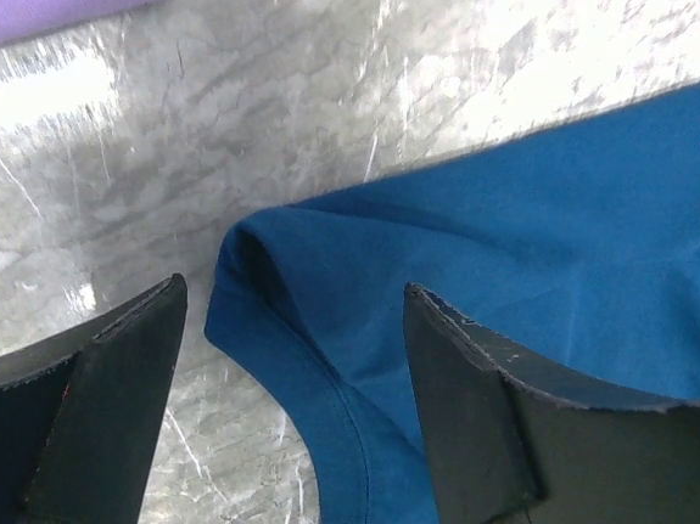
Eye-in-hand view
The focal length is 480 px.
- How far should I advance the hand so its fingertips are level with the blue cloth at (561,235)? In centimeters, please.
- About 5.1 cm.
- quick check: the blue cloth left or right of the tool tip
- Right.
